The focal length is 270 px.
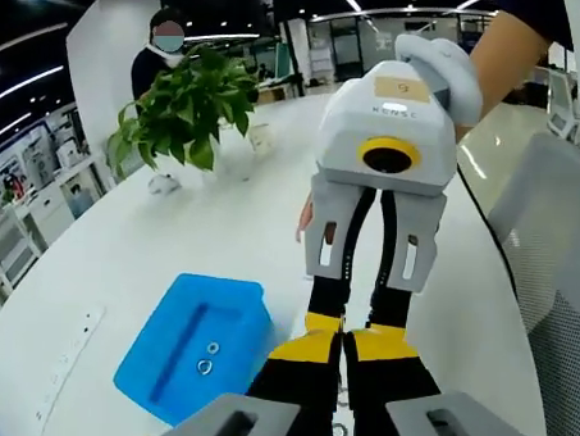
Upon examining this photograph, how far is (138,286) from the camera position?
0.393 meters

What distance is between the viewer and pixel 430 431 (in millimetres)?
39

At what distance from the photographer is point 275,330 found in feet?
0.918

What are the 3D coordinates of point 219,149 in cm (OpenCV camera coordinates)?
(-16.8, -15.7, 60.4)

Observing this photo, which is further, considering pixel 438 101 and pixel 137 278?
pixel 137 278

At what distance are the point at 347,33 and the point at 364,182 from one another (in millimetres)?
6515

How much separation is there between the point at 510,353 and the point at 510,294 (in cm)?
7.8

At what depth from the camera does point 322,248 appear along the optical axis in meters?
0.162

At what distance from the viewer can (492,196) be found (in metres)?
1.628

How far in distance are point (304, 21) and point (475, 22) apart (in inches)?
155.44

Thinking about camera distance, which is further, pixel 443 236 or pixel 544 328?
pixel 443 236

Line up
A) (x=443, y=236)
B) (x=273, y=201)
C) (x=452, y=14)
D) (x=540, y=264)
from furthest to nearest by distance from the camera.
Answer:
(x=452, y=14) → (x=273, y=201) → (x=443, y=236) → (x=540, y=264)

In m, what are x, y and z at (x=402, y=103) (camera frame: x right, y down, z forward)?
(0.047, -0.050, 0.102)

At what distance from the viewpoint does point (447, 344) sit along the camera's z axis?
20.5 centimetres

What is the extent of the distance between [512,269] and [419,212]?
0.826 ft

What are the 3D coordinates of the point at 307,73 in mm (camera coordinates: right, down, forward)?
(310, -3412, 5777)

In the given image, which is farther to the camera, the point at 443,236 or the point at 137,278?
the point at 137,278

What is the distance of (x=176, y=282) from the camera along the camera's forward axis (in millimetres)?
301

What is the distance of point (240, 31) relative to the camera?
15.200 feet

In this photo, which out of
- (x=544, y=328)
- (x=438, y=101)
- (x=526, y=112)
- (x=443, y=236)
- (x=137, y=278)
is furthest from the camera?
(x=526, y=112)

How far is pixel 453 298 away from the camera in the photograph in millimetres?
245

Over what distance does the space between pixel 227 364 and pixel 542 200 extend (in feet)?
1.306

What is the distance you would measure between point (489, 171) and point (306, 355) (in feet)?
8.508
